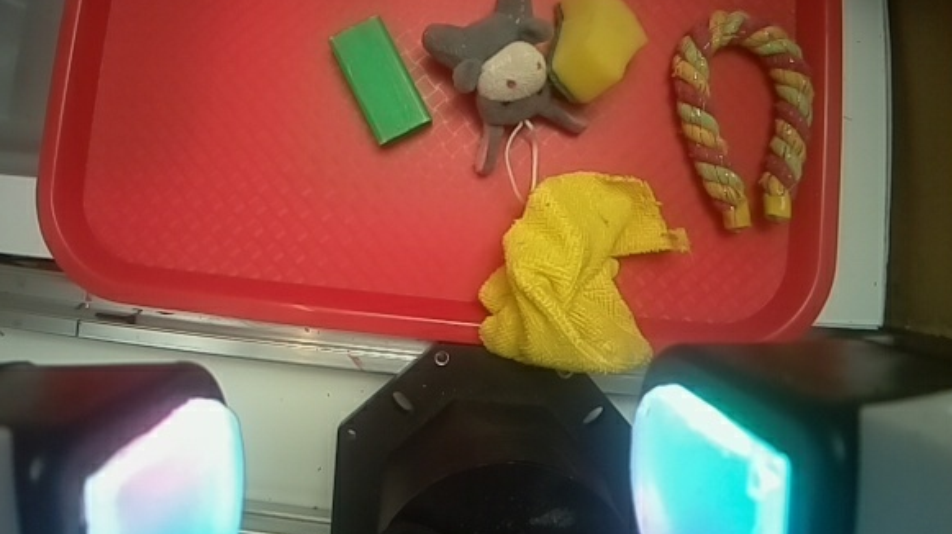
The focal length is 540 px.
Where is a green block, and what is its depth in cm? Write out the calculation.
Position in the image: (380, 81)
Edge pixels: (352, 26), (405, 133)
Span in pixels = sqrt((405 - 352)^2 + (133 - 26)^2) = 119 px
Physical span ≈ 6.1 cm
Depth = focal length * physical span / span in pixels = 540 * 6.1 / 119 = 27.7 cm
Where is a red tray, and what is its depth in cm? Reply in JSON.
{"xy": [217, 238], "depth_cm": 28.4}
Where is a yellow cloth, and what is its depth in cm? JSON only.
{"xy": [567, 276], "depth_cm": 22.6}
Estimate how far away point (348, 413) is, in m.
0.280
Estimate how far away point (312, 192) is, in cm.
28.4
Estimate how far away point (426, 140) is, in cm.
28.3
